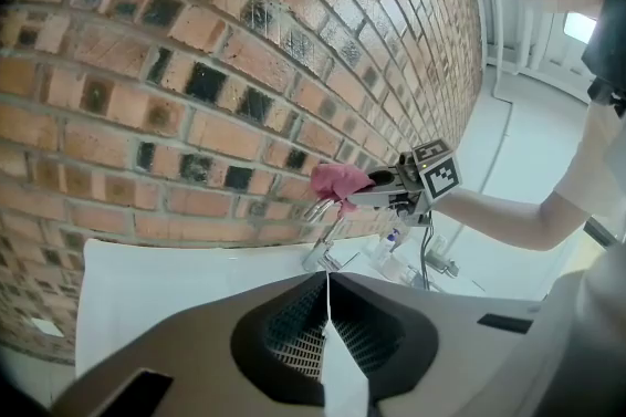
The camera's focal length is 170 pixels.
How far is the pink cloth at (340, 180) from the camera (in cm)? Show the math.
True size ≈ 7.9 cm
Edge pixels: (326, 199), (353, 166)
Apparent size = √((353 − 326)² + (199 − 166)²) = 43 px
Distance from the camera = focal length × true size / apparent size = 170 × 7.9 / 43 = 31.2 cm
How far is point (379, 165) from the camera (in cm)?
54.4
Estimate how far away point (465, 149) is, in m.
1.29
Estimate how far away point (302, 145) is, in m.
0.32
